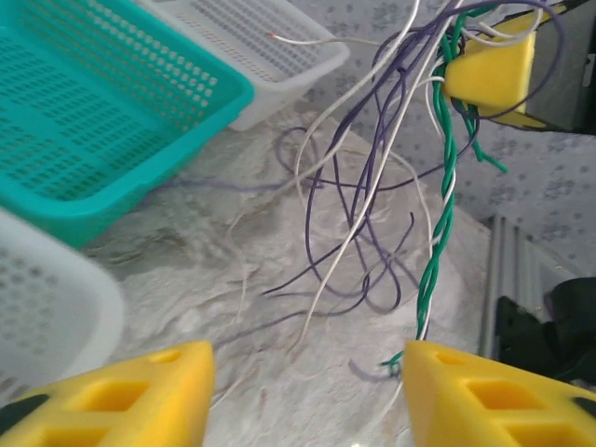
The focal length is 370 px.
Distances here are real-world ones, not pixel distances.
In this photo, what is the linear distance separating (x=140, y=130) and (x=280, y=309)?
0.866 feet

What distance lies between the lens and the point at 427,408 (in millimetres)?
74

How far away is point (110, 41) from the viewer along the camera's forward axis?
1.349 ft

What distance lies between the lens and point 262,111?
1.566ft

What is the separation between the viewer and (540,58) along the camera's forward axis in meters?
0.165

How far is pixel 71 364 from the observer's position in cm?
17.3

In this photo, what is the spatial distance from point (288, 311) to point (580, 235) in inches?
22.87

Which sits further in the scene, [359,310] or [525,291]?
[525,291]

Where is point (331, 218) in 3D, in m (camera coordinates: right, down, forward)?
(0.038, -0.007, 0.476)

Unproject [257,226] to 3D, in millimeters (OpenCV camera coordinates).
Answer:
(-51, 3, 414)

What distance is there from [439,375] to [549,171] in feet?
2.200

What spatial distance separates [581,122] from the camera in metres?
0.187

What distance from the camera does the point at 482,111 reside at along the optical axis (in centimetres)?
18.6

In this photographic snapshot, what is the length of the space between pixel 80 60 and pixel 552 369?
0.642 metres

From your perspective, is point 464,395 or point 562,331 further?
point 562,331

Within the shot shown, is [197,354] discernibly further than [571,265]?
No

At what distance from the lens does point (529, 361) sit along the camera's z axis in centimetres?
40.8

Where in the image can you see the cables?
[372, 186]
